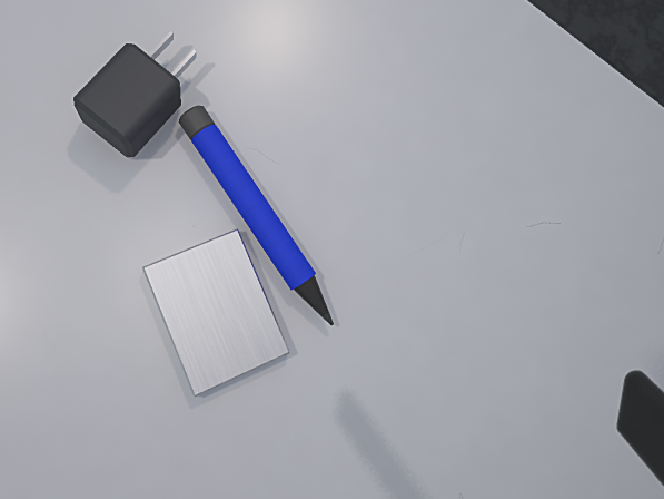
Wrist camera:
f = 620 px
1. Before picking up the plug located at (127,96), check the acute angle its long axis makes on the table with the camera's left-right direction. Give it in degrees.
about 53°
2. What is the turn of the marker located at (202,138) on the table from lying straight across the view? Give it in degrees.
about 55°
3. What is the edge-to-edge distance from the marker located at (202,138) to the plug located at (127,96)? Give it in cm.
about 0.4 centimeters
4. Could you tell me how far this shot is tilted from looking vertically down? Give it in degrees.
about 15°
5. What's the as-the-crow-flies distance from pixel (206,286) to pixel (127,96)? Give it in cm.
about 8.3 centimeters
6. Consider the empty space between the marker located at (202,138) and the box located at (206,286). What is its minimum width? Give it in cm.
about 0.4 centimeters
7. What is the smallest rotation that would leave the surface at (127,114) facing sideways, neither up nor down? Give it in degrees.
about 90°
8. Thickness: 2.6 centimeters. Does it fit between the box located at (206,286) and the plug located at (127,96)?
yes
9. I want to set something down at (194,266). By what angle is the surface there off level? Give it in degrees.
about 0°
